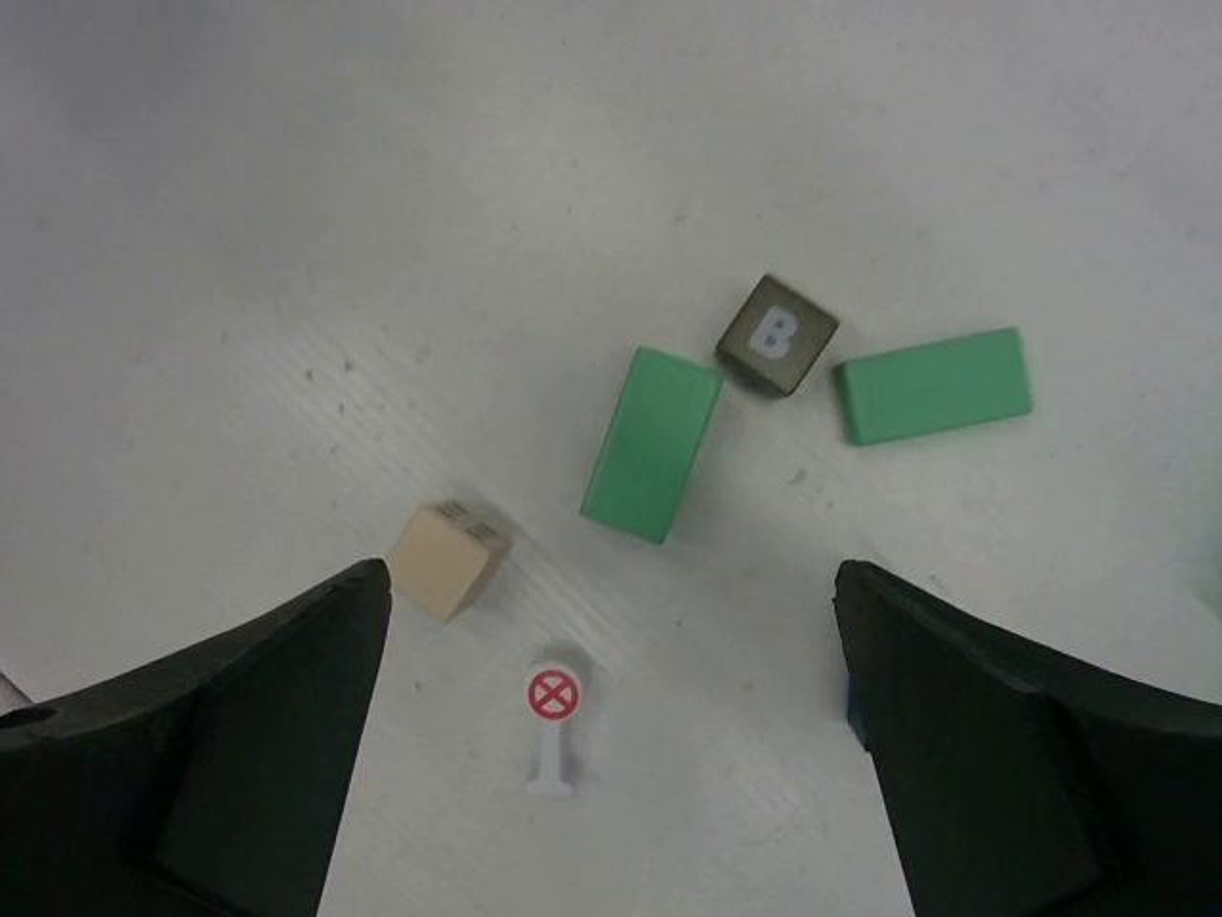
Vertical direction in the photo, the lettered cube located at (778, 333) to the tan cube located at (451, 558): down.
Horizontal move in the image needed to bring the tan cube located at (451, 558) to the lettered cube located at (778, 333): right.
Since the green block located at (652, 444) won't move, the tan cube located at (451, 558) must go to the right in the image to meet it.
